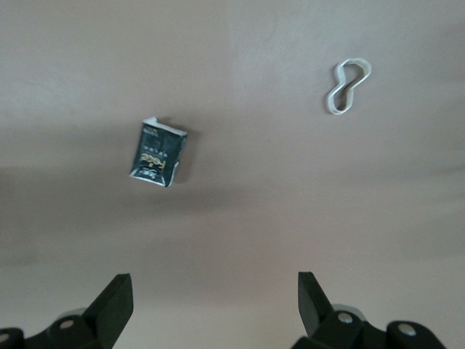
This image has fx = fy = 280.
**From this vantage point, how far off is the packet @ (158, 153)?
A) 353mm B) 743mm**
A

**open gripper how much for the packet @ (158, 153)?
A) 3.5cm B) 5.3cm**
B

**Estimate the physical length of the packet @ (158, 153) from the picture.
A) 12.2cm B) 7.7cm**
B

